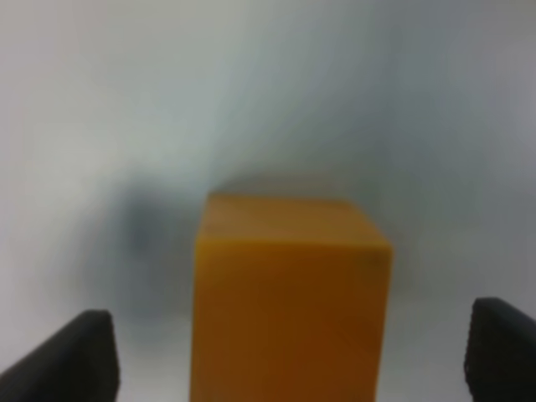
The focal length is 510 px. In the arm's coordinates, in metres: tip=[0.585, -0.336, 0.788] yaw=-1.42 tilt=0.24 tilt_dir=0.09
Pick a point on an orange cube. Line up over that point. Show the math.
Orange cube: at (293, 272)
Where the gripper would land: (280, 328)
Gap right in the image ≈ 0.002 m
Gap up in the image ≈ 0.017 m
Image right, in the arm's axes = (cos(yaw), sin(yaw)) = (cos(-1.42), sin(-1.42)) = (0.150, -0.989)
Image up, in the arm's axes = (-sin(yaw), cos(yaw)) = (0.989, 0.150)
Move = gap right · image right + gap up · image up = 0.002 · (0.150, -0.989) + 0.017 · (0.989, 0.150) = (0.017, 0.001) m
Goal = tip + move = (0.585, -0.336) + (0.017, 0.001) = (0.602, -0.335) m
Distance to move = √(0.017² + 0.001²) = 0.017 m
Lined up to begin with (within 0.02 m)? 0.017 < 0.02, so yes
